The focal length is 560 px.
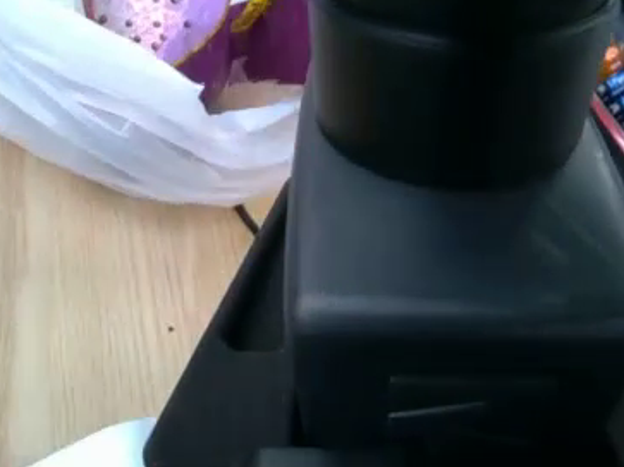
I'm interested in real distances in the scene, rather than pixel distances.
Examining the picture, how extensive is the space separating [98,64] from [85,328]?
4.11 inches

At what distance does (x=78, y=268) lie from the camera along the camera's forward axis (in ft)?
0.822

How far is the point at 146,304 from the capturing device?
0.270 m

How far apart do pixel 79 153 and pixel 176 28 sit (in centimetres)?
7.6

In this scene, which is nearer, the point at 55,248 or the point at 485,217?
the point at 485,217

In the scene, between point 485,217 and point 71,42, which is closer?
point 485,217

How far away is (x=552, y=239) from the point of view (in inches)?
2.34

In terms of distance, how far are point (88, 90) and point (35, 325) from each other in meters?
0.092

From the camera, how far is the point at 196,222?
0.333m

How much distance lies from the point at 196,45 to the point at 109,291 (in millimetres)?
125

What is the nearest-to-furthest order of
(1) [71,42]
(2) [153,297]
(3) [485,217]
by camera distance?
(3) [485,217] < (1) [71,42] < (2) [153,297]

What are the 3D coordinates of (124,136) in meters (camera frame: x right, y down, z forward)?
(-0.080, -0.042, 0.251)

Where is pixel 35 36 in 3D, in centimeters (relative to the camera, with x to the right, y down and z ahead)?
(-10.0, -7.2, 21.3)

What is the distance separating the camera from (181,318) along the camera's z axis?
282mm

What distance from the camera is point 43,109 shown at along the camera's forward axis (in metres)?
0.241

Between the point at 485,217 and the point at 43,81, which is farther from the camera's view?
the point at 43,81

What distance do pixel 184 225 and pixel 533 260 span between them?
11.08 inches

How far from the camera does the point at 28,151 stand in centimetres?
26.4

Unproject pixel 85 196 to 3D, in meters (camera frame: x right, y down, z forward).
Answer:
(-0.106, -0.018, 0.277)

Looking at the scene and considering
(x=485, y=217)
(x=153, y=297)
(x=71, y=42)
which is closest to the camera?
(x=485, y=217)

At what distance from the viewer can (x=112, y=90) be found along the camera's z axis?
230mm

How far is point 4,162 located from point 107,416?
11.6 centimetres

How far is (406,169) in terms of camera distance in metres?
0.064
